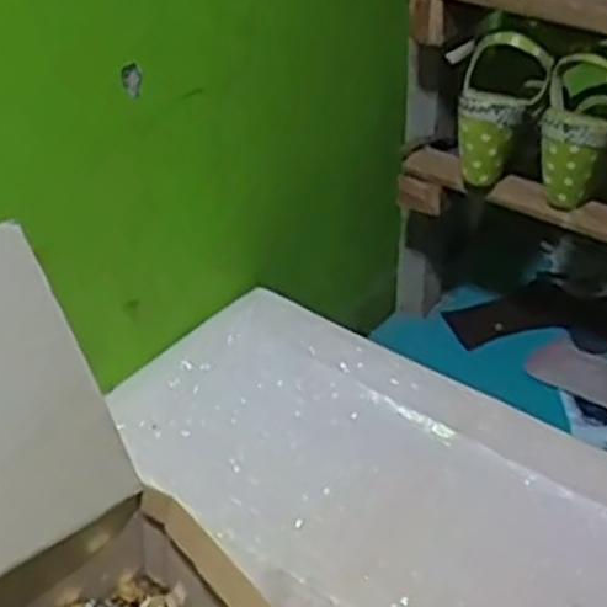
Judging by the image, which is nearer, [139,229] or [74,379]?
[74,379]

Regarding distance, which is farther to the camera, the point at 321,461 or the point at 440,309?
the point at 440,309

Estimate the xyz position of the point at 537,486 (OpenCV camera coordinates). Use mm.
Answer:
(179, 140, 750)

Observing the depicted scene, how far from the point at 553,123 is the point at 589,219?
96 mm

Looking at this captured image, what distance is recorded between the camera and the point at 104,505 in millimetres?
612

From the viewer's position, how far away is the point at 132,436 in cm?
80.4

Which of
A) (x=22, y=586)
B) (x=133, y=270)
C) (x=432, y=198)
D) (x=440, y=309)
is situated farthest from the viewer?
(x=440, y=309)

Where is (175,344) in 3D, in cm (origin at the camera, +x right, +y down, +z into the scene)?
(-11.5, 3.6, 87.8)

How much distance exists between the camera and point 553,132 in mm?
814

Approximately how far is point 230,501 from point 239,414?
3.78 inches

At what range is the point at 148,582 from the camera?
2.185ft

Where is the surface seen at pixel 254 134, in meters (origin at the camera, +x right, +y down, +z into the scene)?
(-0.048, -0.165, 0.939)

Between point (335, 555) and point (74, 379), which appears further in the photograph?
point (335, 555)

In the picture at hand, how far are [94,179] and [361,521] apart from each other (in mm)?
331

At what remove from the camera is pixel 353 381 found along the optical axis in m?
0.838

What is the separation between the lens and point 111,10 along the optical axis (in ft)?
2.206

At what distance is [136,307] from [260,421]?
0.144 metres

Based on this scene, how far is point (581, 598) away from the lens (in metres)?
0.684

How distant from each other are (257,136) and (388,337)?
0.294 meters

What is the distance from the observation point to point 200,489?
0.758 meters

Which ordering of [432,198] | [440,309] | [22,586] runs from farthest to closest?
[440,309] → [432,198] → [22,586]

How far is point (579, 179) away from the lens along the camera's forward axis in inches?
32.49

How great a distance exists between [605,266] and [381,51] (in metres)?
0.414
